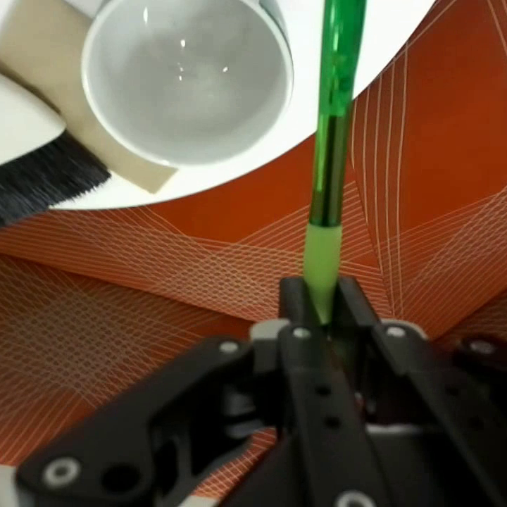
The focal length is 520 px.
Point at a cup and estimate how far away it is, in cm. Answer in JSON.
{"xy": [186, 58], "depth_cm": 35.6}
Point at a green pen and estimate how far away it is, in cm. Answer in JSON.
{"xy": [323, 268], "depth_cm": 15.9}
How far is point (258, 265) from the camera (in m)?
0.987
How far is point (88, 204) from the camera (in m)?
0.490
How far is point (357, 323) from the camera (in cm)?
13.8
